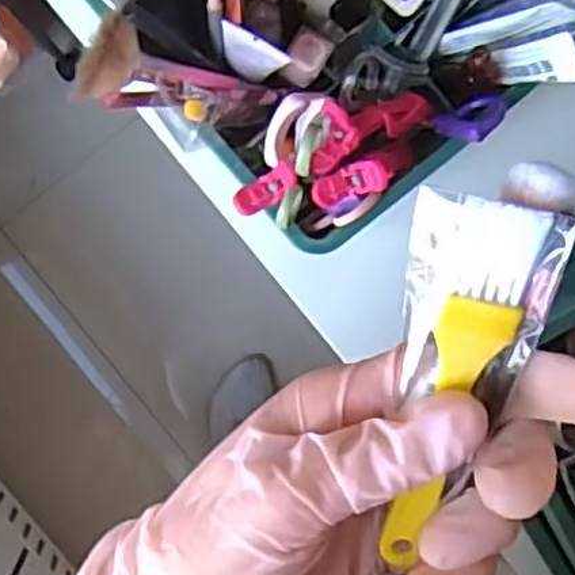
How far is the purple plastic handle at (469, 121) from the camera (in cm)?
41.6
